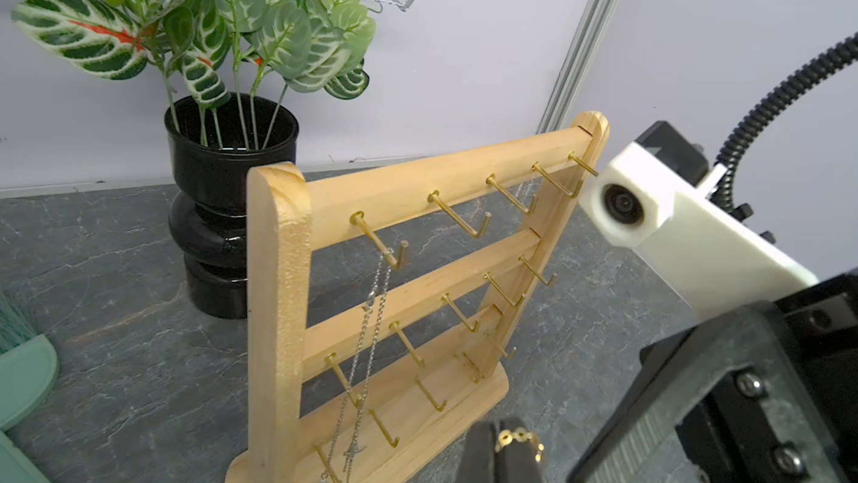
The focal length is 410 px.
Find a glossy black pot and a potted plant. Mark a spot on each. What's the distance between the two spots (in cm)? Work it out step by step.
Glossy black pot: at (207, 209), depth ≈ 33.5 cm
Potted plant: at (158, 6), depth ≈ 25.0 cm
Offset in the image plane ≈ 11.9 cm
Depth offset = 33.5 - 25.0 = 8.5 cm
Total distance = sqrt(offset in the image plane^2 + depth offset^2) = sqrt(11.9^2 + 8.5^2) = 14.6 cm
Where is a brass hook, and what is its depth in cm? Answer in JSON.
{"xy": [435, 196], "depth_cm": 19.7}
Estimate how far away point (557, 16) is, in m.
0.754
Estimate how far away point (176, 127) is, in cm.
31.0
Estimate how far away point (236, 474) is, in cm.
30.2
